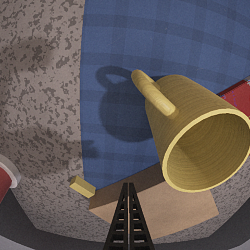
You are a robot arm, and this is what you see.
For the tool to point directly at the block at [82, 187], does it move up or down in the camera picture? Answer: down
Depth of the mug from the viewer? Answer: 162 millimeters
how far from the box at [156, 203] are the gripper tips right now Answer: 137 millimeters
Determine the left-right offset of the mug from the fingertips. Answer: right by 86 millimeters
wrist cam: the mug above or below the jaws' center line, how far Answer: up by 17 millimeters
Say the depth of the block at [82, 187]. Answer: 252 millimeters
